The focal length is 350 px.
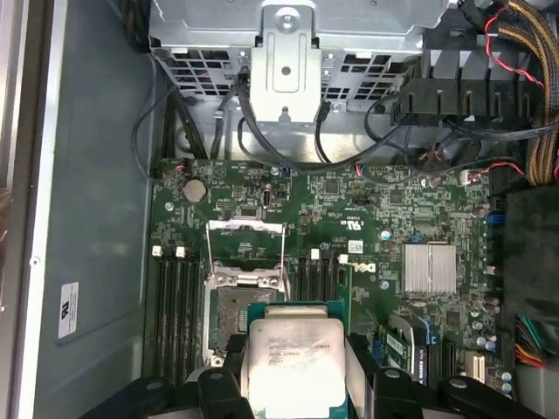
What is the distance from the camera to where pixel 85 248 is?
0.215m

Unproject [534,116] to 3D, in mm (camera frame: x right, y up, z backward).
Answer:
(181, 68, -241)

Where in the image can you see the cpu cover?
(246, 223)

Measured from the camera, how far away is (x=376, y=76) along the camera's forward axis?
0.278 meters

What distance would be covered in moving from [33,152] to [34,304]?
73 millimetres

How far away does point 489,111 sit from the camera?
24.2 cm

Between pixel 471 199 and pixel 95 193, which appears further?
pixel 471 199

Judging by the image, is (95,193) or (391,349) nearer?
(95,193)

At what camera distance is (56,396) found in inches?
7.55

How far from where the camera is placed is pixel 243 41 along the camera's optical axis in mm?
241

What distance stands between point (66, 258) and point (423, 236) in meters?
0.274

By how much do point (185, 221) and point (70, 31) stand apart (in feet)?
0.549

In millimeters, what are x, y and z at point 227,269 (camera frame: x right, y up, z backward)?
(-42, -48, -296)

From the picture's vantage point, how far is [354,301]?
0.305 meters

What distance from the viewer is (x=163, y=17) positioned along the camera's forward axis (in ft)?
0.788

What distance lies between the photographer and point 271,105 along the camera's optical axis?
23.5cm

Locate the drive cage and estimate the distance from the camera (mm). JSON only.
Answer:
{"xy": [288, 52], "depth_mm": 238}

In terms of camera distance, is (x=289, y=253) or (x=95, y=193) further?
(x=289, y=253)

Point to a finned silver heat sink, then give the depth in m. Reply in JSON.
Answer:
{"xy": [429, 266], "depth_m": 0.298}

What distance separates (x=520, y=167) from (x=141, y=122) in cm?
30.9
